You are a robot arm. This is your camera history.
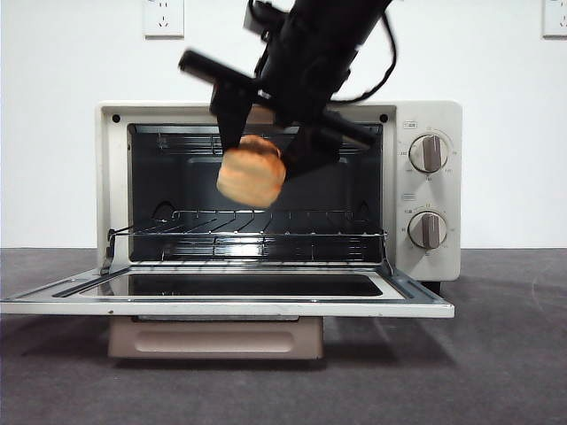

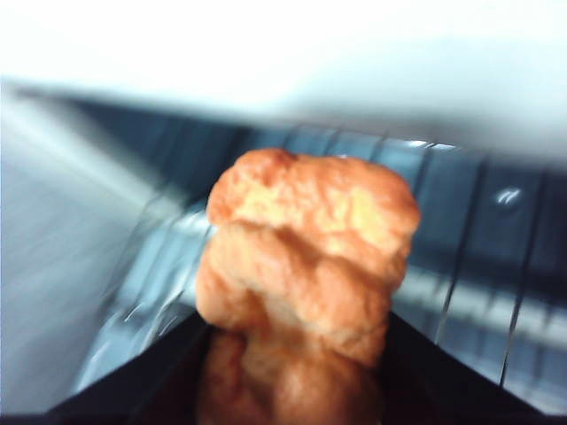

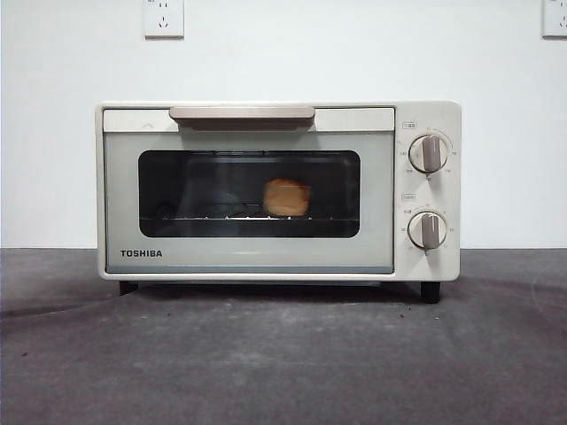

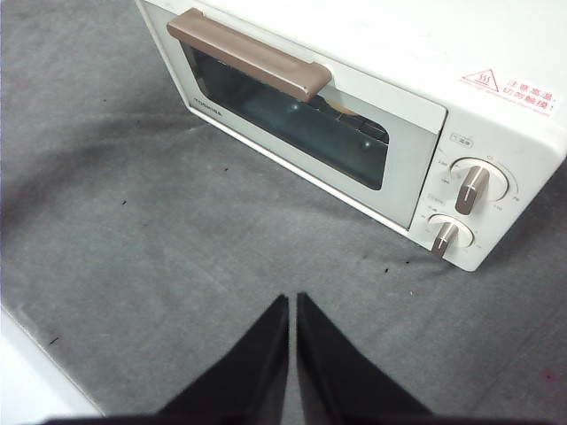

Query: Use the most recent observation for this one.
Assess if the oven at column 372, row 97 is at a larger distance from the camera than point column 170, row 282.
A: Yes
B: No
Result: B: No
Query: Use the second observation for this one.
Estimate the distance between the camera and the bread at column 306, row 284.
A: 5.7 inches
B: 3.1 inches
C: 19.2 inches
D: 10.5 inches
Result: B: 3.1 inches
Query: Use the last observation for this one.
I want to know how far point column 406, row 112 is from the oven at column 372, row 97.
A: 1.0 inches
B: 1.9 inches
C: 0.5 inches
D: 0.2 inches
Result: A: 1.0 inches
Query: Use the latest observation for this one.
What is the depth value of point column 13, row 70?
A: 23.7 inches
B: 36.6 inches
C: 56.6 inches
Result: A: 23.7 inches
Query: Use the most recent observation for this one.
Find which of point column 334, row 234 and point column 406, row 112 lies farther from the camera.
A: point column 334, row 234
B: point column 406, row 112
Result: A: point column 334, row 234
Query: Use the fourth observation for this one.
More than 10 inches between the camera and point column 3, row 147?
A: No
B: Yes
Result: B: Yes
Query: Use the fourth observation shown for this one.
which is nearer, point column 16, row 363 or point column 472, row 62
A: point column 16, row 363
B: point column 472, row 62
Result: B: point column 472, row 62
